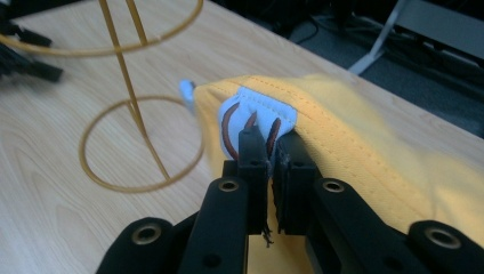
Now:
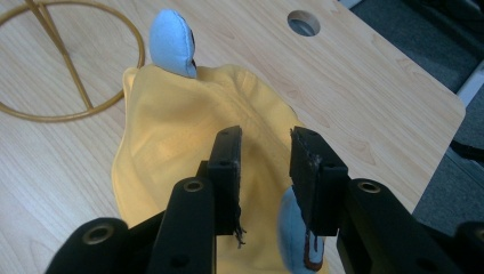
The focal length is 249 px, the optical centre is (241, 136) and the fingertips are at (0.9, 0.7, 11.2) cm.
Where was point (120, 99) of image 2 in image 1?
[191, 169]
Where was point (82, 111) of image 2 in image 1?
[161, 181]
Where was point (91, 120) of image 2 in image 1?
[170, 189]
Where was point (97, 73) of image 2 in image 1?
[171, 150]
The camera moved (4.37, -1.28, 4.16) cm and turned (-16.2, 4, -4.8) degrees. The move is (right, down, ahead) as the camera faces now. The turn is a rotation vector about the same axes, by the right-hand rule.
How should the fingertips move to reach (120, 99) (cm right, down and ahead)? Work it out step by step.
Match in image 1: (191, 169)
Lens distortion: small
Corrected for the turn = (191, 169) rotated by (16.2, -4, 4.8) degrees = (173, 93)
Parallax in x = 173 - 120 = 53 px
Pixels from centre = 173 - 241 = -68 px
Depth = (focal length · move right - pixels from centre · move ahead) / parallax = (249 · 4.37 - (-68) · 4.16) / 53 = (1088.13 - (-282.88)) / 53 = 1371.01 / 53 = 25.9 cm
Right of the camera = (x - centre x) · depth / focal length = (120 - 241) · 25.9 / 249 = -12.6 cm
Down from the camera = (y - centre y) · depth / focal length = (99 - 136) · 25.9 / 249 = -3.8 cm
From the fingertips = (right, down, depth) - fingertips = (-12.6, -3.8, 25.9) - (0.9, 0.7, 11.2) = (-13.5, -4.5, 14.7) cm
Between the fingers? no
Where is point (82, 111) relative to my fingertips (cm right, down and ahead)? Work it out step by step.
Match in image 1: (161, 181)
Lens distortion: small
Corrected for the turn = (161, 181) rotated by (16.2, -4, 4.8) degrees = (141, 103)
Parallax in x = 141 - 82 = 59 px
Pixels from centre = 141 - 241 = -100 px
Depth = (focal length · move right - pixels from centre · move ahead) / parallax = (249 · 4.37 - (-100) · 4.16) / 59 = (1088.13 - (-416)) / 59 = 1504.13 / 59 = 25.5 cm
Right of the camera ≈ -16.4 cm
Down from the camera ≈ -2.6 cm
From the fingertips = (right, down, depth) - fingertips = (-16.4, -2.6, 25.5) - (0.9, 0.7, 11.2) = (-17.3, -3.3, 14.3) cm
Between the fingers? no
